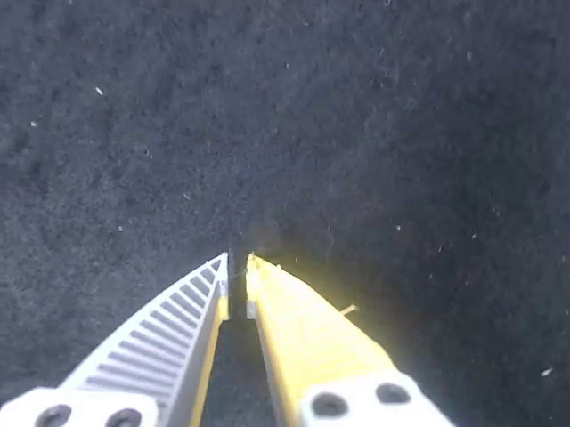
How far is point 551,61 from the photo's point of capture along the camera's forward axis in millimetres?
128

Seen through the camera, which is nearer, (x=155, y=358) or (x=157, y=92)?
(x=155, y=358)

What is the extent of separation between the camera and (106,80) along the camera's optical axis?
4.82 inches

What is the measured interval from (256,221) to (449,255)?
2.53 inches

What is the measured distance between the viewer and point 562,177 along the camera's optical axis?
132 mm

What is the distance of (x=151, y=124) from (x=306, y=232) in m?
0.059

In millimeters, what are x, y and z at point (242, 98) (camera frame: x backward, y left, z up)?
(-124, 10, 34)

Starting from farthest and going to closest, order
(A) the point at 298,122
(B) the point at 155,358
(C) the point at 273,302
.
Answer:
(A) the point at 298,122 > (C) the point at 273,302 > (B) the point at 155,358

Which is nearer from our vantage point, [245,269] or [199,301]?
[199,301]

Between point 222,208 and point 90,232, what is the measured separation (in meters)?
0.041

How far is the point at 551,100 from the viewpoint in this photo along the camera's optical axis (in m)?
0.129

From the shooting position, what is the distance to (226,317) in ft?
0.374

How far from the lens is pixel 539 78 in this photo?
5.06 inches

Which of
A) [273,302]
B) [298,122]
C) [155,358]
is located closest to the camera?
[155,358]

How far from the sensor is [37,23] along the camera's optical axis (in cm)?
12.0

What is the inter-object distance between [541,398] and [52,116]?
18.6 centimetres

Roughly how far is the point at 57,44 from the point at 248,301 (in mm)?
94

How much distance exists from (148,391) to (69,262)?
67mm

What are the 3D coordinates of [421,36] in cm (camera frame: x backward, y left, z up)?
(-12.5, -4.5, 5.3)

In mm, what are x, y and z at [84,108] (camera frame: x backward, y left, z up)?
(-123, 58, 30)

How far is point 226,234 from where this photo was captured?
128 mm

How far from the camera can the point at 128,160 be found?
125mm

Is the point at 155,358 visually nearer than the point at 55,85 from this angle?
Yes
